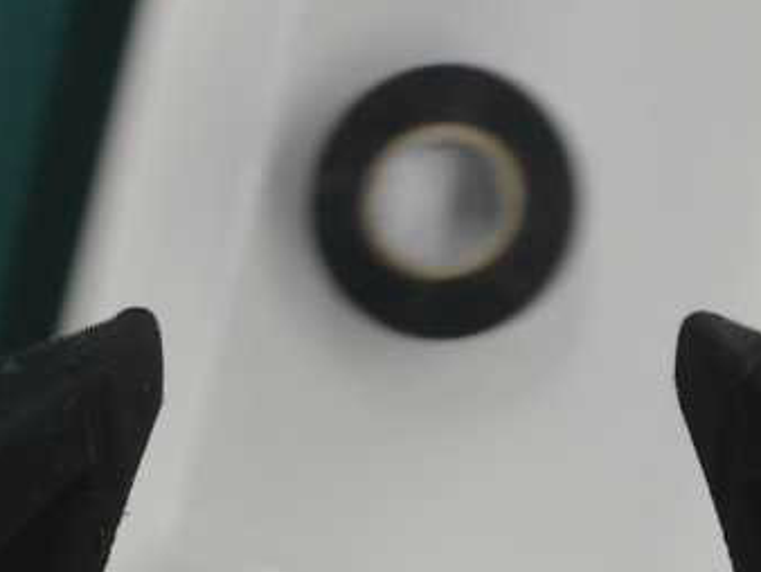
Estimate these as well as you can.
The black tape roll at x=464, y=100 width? about 2.5 inches
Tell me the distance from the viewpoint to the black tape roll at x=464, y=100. about 13.4 inches
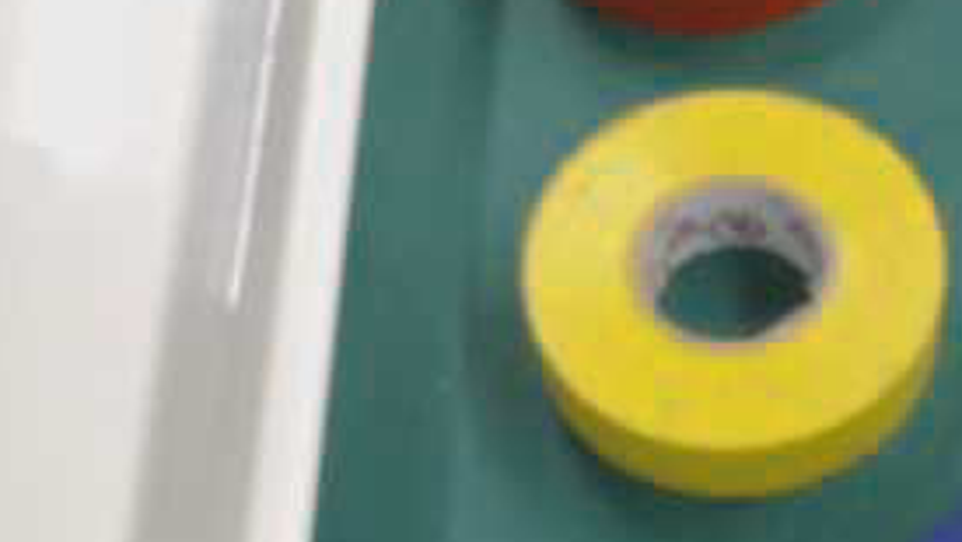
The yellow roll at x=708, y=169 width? about 2.8 inches
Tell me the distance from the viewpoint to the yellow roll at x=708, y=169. about 15.7 inches
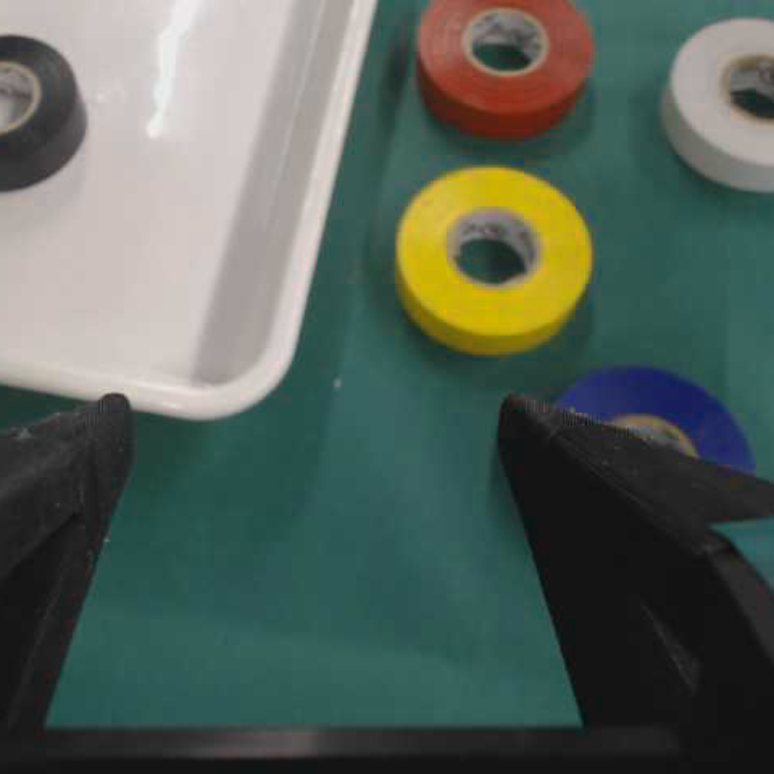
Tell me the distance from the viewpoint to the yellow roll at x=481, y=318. about 14.9 inches
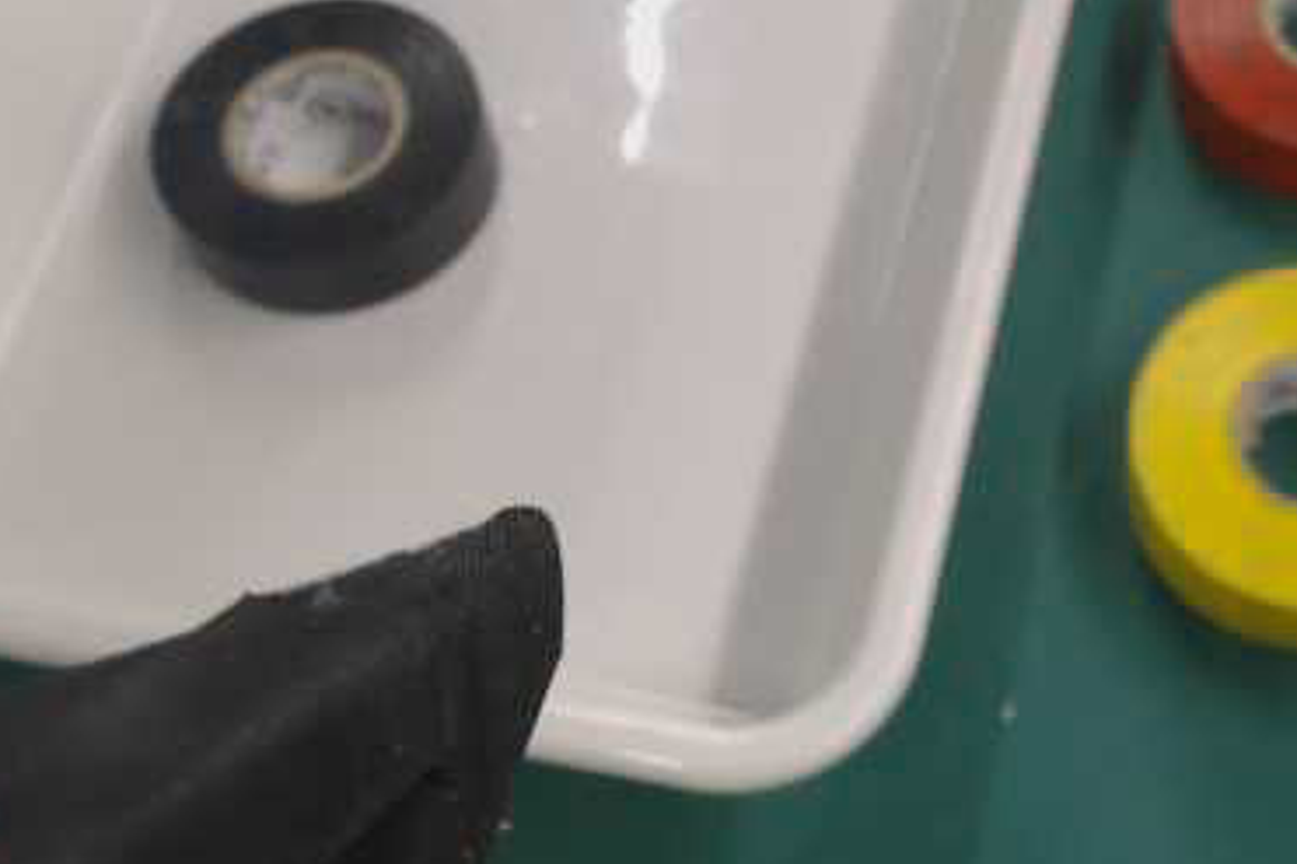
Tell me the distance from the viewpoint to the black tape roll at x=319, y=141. about 18.2 inches
